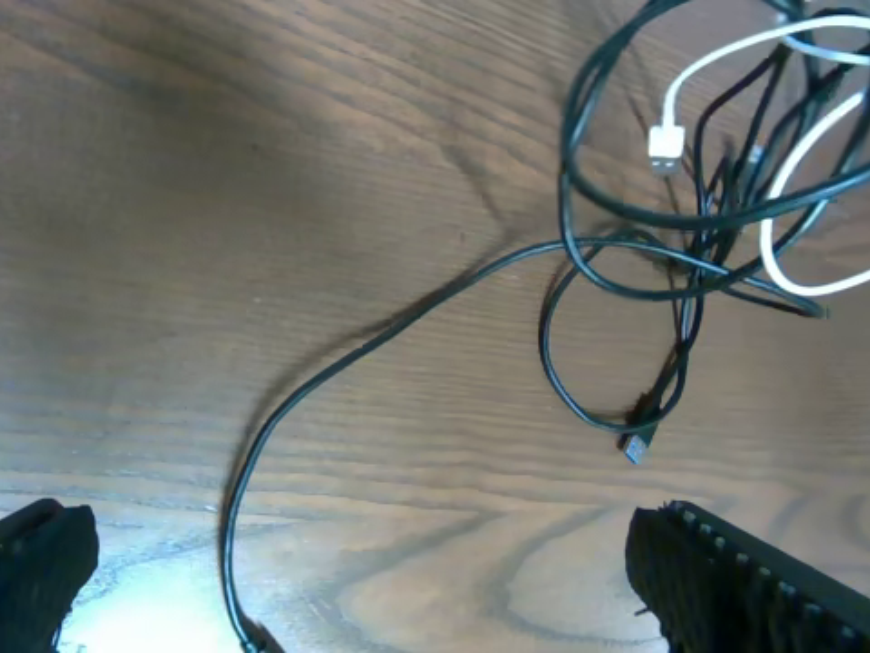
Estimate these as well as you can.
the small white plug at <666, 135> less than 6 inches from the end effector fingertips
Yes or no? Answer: No.
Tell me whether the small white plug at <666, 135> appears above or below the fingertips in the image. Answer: Above.
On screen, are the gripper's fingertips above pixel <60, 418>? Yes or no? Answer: No.
